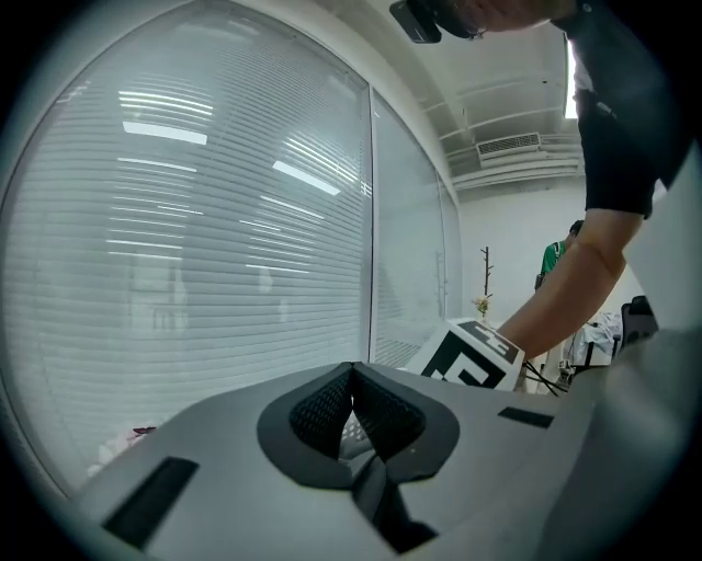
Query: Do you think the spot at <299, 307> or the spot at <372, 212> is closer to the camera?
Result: spot at <299, 307>
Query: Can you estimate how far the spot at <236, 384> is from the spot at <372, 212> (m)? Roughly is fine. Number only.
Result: 0.69
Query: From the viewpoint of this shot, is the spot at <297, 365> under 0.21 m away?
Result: No.
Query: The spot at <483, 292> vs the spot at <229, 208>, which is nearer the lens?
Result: spot at <229, 208>
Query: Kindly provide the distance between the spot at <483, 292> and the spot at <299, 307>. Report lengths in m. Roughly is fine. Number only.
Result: 2.50
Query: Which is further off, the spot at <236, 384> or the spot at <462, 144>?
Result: spot at <462, 144>
